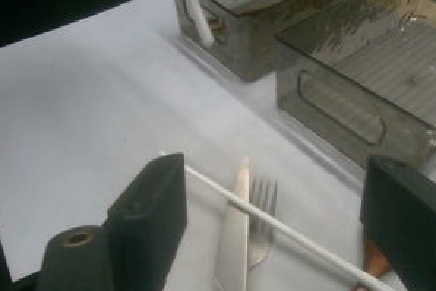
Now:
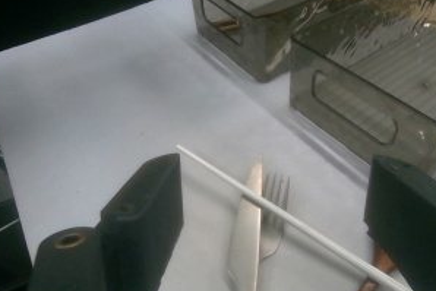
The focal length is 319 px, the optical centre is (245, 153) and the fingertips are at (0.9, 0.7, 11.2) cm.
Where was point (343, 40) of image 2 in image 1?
[328, 37]
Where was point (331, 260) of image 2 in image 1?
[321, 266]
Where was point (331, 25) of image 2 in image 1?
[316, 22]
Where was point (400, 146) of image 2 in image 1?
[388, 146]
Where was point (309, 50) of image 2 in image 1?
[293, 49]
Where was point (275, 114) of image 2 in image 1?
[262, 115]
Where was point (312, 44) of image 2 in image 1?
[296, 43]
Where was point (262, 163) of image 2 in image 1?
[249, 166]
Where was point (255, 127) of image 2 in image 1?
[241, 130]
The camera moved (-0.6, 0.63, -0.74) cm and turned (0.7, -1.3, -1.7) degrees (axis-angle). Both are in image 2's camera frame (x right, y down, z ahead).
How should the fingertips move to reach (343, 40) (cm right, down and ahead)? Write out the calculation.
In image 1: (328, 37)
Lens distortion: small
Corrected for the turn = (328, 37) rotated by (-0.7, 1.3, 1.7) degrees = (339, 43)
Disparity in x = 339 - 343 = -4 px, too small to triangulate
Estimated depth ≈ 32.3 cm
Right of the camera ≈ 9.9 cm
Down from the camera ≈ -11.6 cm
Offset = (right, down, depth) - fingertips = (9.9, -11.6, 32.3) - (0.9, 0.7, 11.2) = (9.0, -12.3, 21.1) cm
Between the fingers? no
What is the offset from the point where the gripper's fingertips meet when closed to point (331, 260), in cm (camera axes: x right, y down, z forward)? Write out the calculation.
In image 1: (321, 266)
Lens distortion: small
Corrected for the turn = (321, 266) rotated by (-0.7, 1.3, 1.7) degrees = (326, 273)
Disparity in y = 273 - 260 = 13 px
Pixels from centre = 273 - 153 = 120 px
Depth = (focal length × move down - pixels from centre × move ahead) / disparity = (319 × 0.63 - 120 × (-0.74)) / 13 = (200.97 - (-88.8)) / 13 = 289.77 / 13 = 22.3 cm
Right of the camera = (x - centre x) × depth / focal length = (331 - 245) × 22.3 / 319 = 6.0 cm
Down from the camera = (y - centre y) × depth / focal length = (260 - 153) × 22.3 / 319 = 7.5 cm
Offset = (right, down, depth) - fingertips = (6.0, 7.5, 22.3) - (0.9, 0.7, 11.2) = (5.1, 6.8, 11.1) cm
Between the fingers? no
